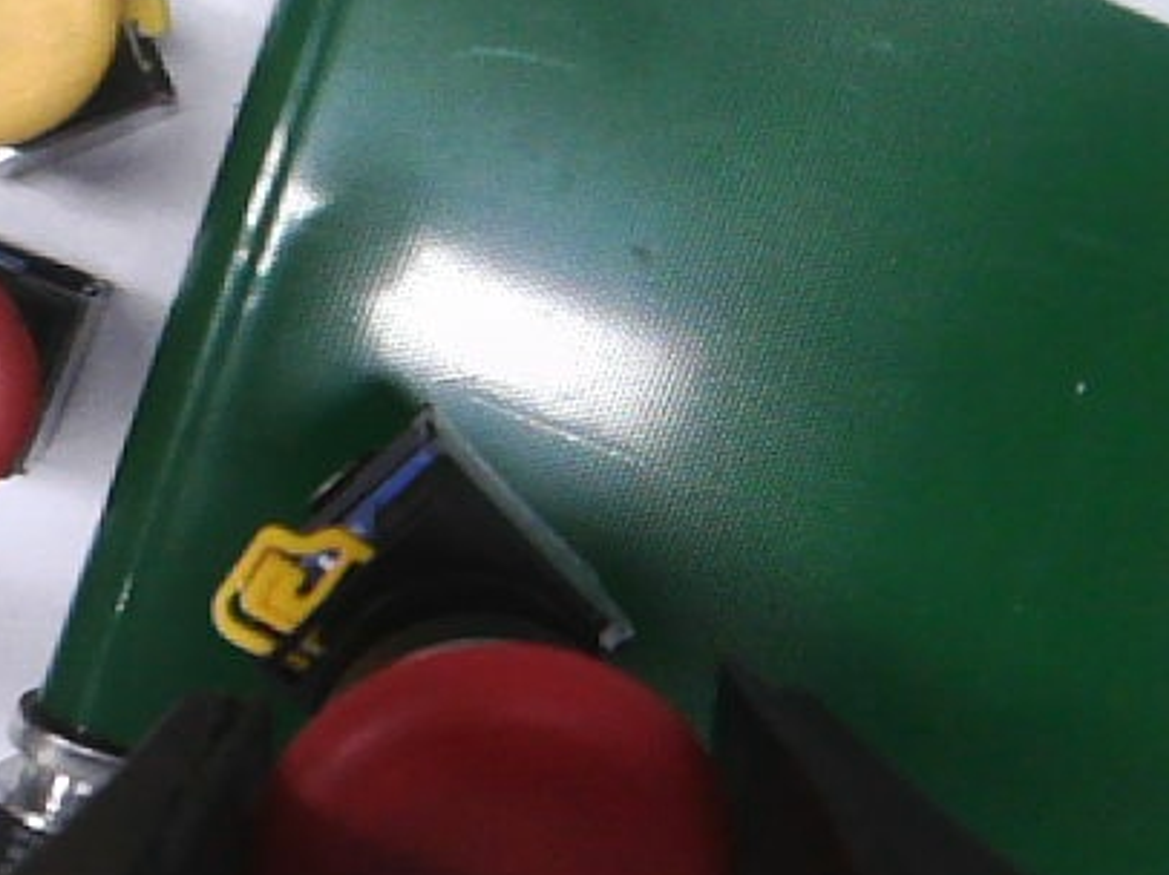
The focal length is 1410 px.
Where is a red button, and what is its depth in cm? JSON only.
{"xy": [493, 864], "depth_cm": 11.0}
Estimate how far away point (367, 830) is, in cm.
10.9
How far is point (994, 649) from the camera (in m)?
0.22
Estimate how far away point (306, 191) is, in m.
0.20
